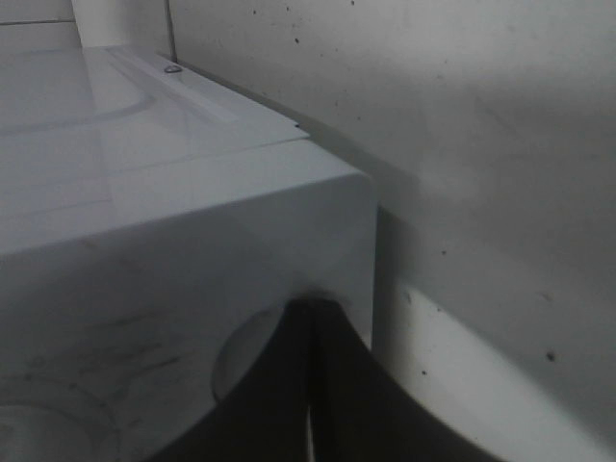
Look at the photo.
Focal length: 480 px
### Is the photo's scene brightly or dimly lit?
The scene is dimly lit.

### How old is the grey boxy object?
The photo can't show how old it is.

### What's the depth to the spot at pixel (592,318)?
About 9.3 centimeters from the camera.

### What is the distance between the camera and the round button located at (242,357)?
11.4 centimeters or so.

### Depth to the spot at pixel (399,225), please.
The depth is 14.2 centimeters.

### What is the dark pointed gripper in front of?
A round shape on the grey boxy object

